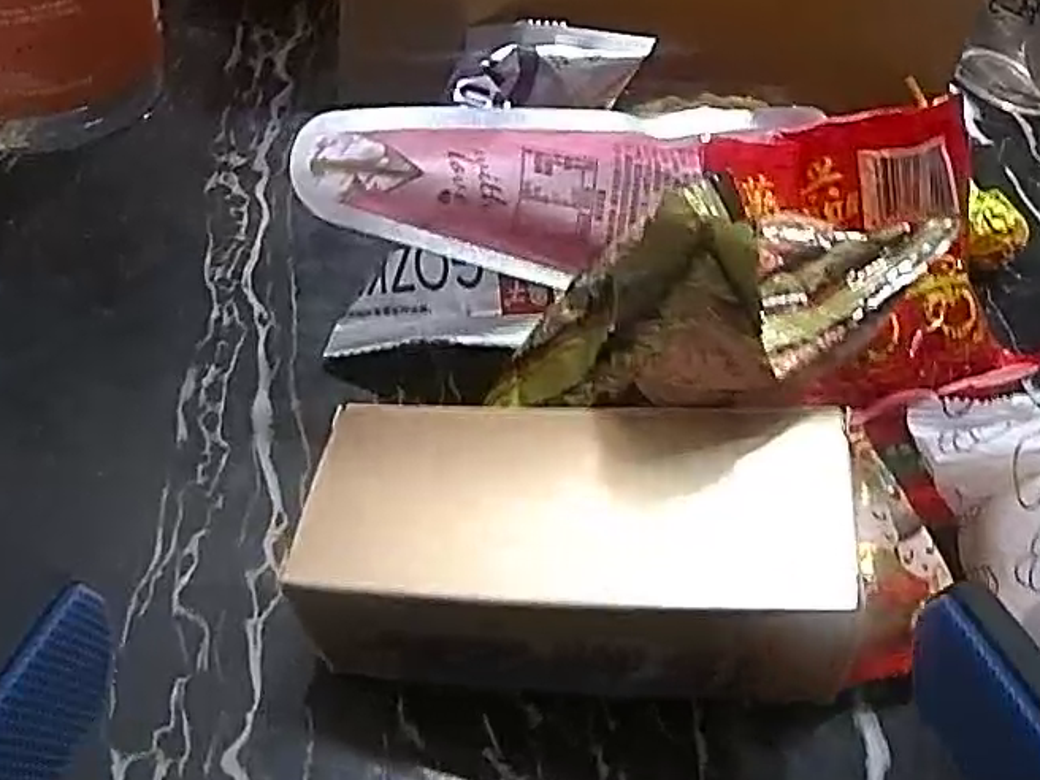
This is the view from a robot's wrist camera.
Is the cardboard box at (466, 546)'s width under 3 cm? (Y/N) N.
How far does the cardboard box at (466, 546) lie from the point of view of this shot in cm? 16.5 cm.
